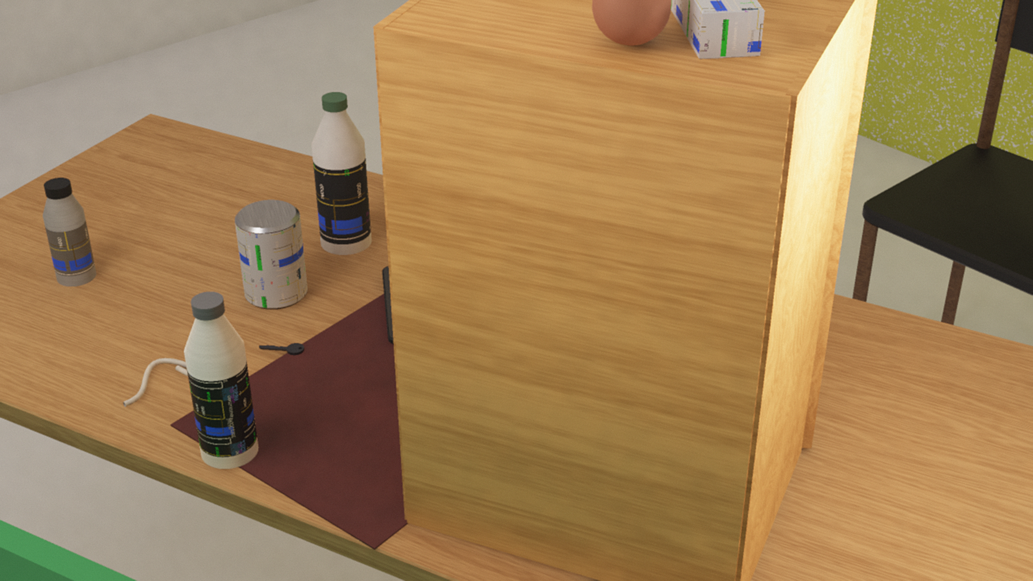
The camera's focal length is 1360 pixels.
sensor-to-bottle @ (340, 180) distance: 1.63 metres
distance between the key @ (289, 349) and the can @ (271, 254): 0.11 metres
the key @ (289, 349) depth: 1.51 metres
viewer distance to the point at (322, 162): 1.63 metres
straight-line distance the bottle @ (340, 180) to the point at (202, 353): 0.42 metres
more distant: the can @ (271, 254) or the point at (202, 353): the can @ (271, 254)
depth to the point at (858, 150): 3.79 metres
